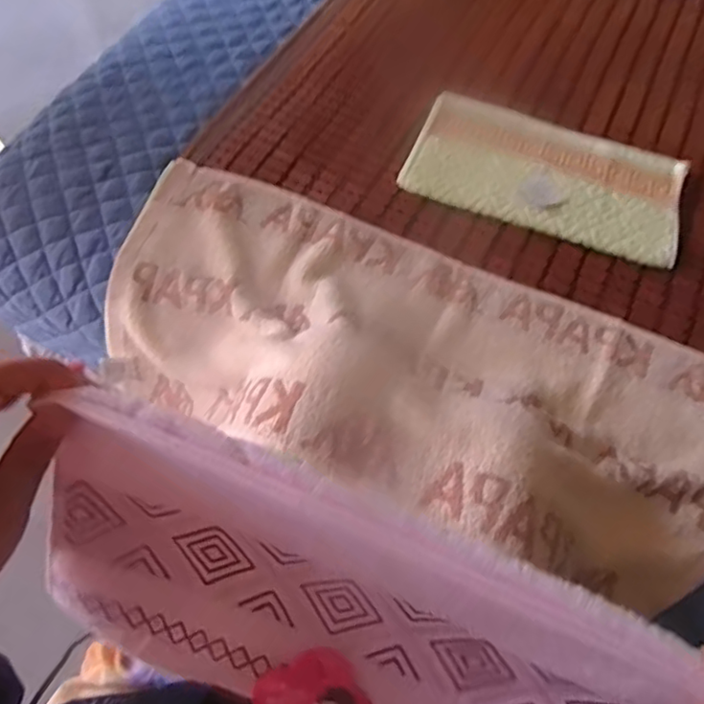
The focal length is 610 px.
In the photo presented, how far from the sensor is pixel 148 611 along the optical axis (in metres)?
0.33

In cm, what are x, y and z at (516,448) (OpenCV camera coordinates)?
(12.9, 7.5, 47.2)

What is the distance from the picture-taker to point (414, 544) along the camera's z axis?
0.851ft

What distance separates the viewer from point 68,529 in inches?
12.58

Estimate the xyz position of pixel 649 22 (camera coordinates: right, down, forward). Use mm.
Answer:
(428, -473, 847)

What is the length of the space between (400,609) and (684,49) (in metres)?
0.87

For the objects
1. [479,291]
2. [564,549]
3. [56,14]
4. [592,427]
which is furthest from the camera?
[56,14]

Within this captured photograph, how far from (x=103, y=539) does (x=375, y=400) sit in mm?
229

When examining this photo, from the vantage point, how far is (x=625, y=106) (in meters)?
0.76

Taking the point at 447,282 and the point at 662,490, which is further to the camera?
the point at 447,282

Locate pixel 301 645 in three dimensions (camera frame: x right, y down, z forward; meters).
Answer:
(-0.027, 0.155, 0.325)

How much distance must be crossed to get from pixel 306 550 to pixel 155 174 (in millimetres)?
539

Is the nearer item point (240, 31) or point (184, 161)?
point (184, 161)

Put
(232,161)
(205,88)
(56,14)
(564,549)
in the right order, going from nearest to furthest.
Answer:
(564,549)
(232,161)
(205,88)
(56,14)

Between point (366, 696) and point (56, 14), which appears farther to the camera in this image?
point (56, 14)

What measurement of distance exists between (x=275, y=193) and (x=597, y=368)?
391mm

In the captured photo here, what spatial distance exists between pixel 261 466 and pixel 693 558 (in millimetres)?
446

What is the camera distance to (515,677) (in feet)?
1.01

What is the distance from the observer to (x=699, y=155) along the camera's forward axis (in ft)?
2.37

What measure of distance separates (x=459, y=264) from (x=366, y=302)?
0.360 feet

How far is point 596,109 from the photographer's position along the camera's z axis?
761 millimetres

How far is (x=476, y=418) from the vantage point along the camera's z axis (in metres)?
0.49

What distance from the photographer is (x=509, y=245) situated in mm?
659
